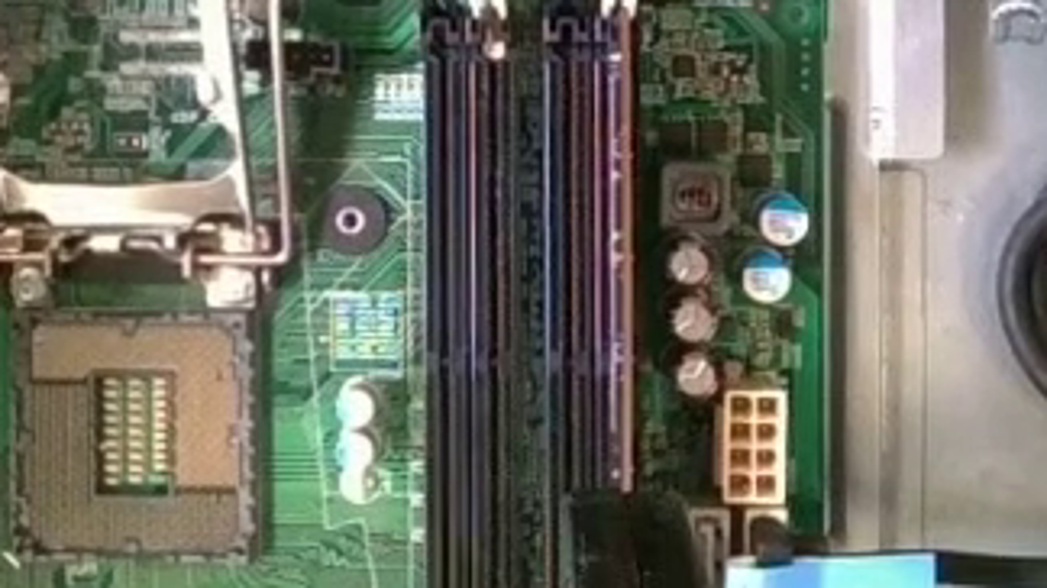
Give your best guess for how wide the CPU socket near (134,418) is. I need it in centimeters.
roughly 4.1 centimeters
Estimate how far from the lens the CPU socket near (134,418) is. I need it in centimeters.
roughly 22.0 centimeters
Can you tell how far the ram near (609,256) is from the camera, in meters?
roughly 0.210 meters
